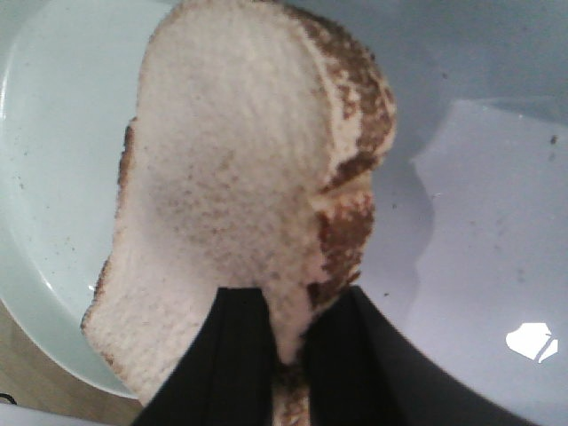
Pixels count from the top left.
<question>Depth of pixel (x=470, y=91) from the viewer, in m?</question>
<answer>approx. 0.128 m</answer>
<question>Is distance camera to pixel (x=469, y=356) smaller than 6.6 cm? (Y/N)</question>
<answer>N</answer>
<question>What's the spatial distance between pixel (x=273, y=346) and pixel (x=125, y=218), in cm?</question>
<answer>approx. 7.7 cm</answer>
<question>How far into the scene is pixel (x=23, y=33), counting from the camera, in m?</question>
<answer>approx. 0.198 m</answer>
